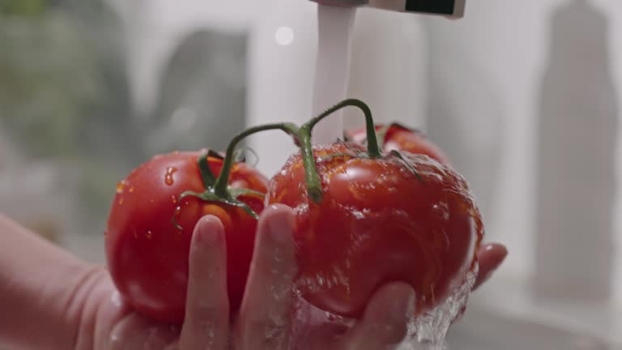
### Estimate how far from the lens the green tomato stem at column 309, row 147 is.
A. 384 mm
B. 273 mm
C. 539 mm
A. 384 mm

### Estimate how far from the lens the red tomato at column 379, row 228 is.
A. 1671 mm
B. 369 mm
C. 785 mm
B. 369 mm

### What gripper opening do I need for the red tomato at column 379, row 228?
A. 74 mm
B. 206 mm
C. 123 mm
A. 74 mm

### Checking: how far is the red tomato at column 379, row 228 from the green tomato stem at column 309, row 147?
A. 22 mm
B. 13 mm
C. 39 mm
C. 39 mm

